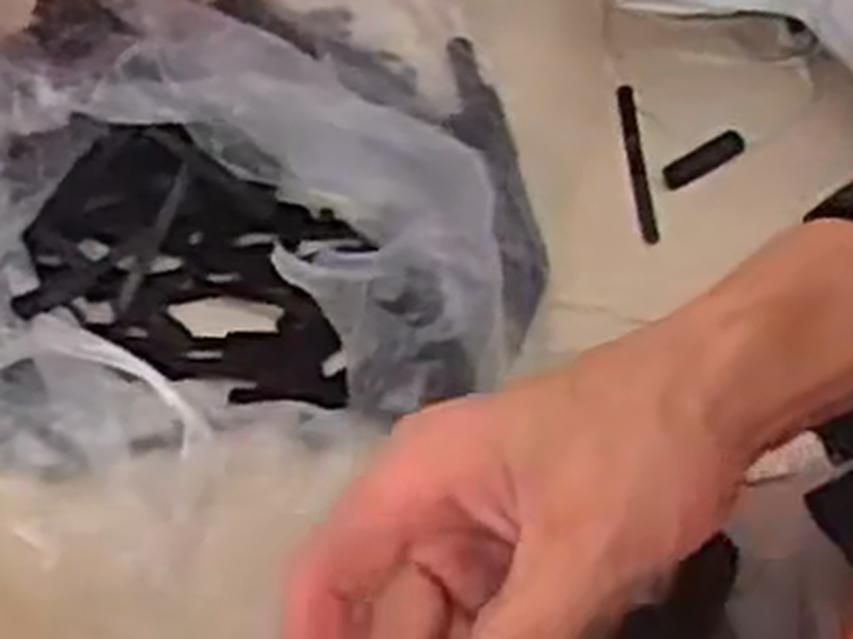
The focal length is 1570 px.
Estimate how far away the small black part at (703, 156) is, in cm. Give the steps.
Opposite edges: (663, 185), (743, 137)
True size: about 6.2 cm
Size in the image = sqrt((743 - 663)^2 + (185 - 137)^2) = 93 px
Distance = focal length * true size / size in the image = 1570 * 6.2 / 93 = 104.7 cm
